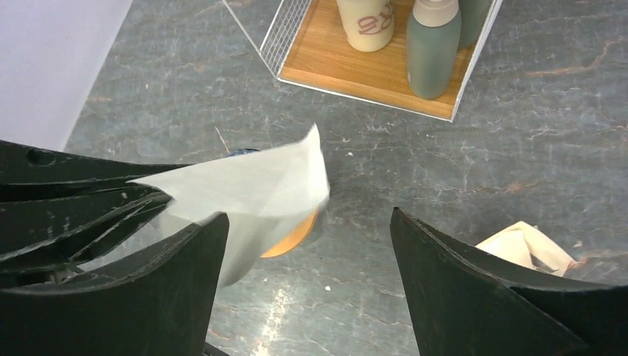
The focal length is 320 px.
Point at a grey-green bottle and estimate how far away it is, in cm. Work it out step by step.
Position in the image: (435, 22)
Endpoints: (406, 47), (456, 50)
Span in the image = sqrt((456 - 406)^2 + (50 - 47)^2) = 50 px
True span ≈ 5.7 cm
Depth = focal length * true span / span in the image = 320 * 5.7 / 50 = 36.5 cm
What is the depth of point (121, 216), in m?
0.158
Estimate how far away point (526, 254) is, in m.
0.312
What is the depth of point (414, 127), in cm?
48.2
